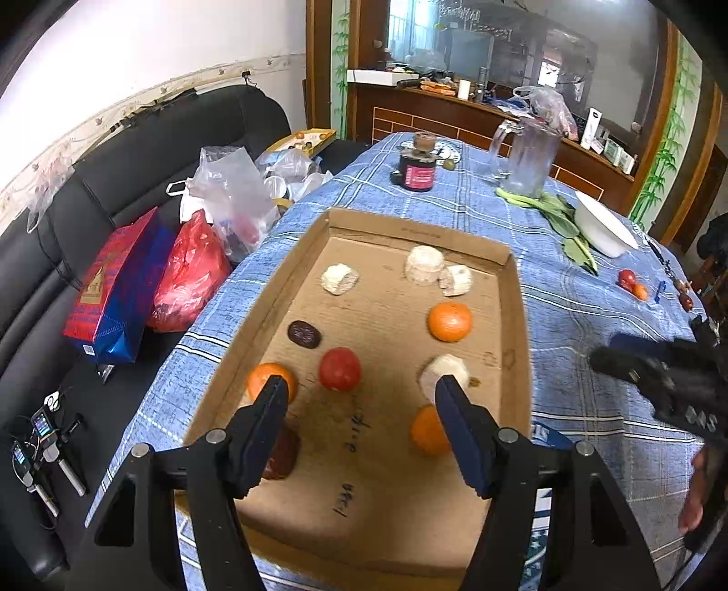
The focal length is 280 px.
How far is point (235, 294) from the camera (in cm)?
24.0
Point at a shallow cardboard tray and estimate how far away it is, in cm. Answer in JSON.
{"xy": [517, 318], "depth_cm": 21.6}
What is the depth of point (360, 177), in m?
0.393
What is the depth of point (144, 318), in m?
0.463
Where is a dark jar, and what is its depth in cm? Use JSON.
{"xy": [417, 170], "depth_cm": 36.8}
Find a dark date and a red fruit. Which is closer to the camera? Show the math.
Dark date: at (304, 334), depth ≈ 20.9 cm
Red fruit: at (339, 368), depth ≈ 18.0 cm
Compare the depths: 18.0 < 20.9
Closer: red fruit
